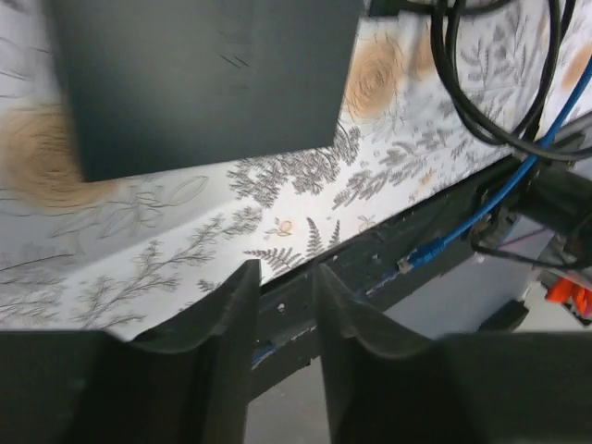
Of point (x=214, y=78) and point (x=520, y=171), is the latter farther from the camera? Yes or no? Yes
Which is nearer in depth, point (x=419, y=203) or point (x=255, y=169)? Point (x=255, y=169)
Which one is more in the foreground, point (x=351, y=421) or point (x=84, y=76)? Point (x=351, y=421)
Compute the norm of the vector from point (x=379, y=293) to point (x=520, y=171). About 17.2cm
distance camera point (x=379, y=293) About 33.7cm
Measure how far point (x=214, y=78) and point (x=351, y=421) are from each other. About 11.6cm
